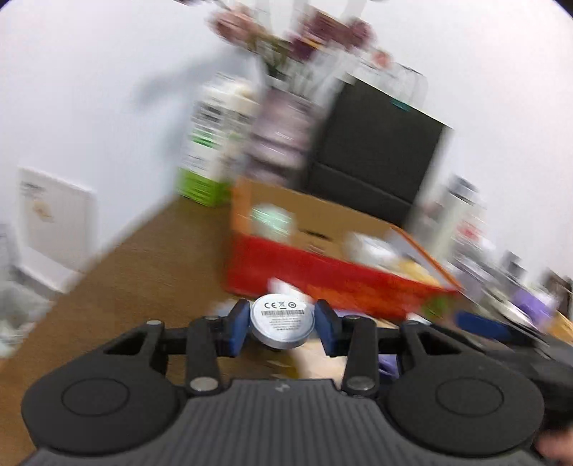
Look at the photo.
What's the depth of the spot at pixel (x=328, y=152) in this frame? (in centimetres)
50.7
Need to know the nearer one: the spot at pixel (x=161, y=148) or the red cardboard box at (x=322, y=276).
red cardboard box at (x=322, y=276)
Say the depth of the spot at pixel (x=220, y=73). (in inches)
21.0
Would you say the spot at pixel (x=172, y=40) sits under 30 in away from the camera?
yep
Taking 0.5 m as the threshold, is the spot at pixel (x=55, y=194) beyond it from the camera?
yep
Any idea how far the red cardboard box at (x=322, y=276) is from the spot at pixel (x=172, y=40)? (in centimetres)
66.2
